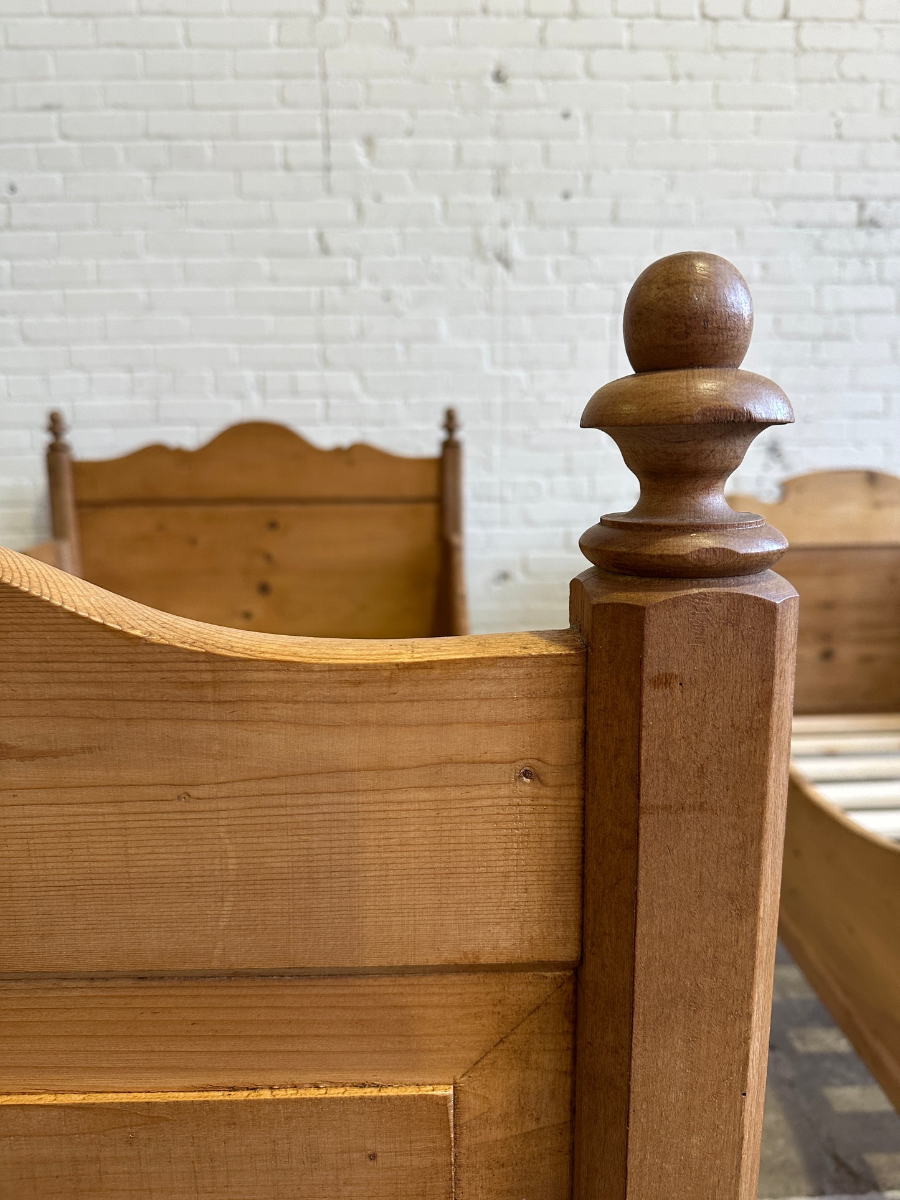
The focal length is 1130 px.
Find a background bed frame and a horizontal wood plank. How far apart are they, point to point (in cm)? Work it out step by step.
Background bed frame: at (270, 532), depth: about 285.5 cm
Horizontal wood plank: at (256, 472), depth: about 282.5 cm
Difference in the image plane: about 15.2 cm
Depth difference = 285.5 - 282.5 = 3.0 cm
Total distance = sqrt(difference in the image plane^2 + depth difference^2) = sqrt(15.2^2 + 3.0^2) = 15.5 cm
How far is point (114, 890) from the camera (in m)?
0.719
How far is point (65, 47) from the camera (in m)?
2.951
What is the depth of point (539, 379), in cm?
322.9
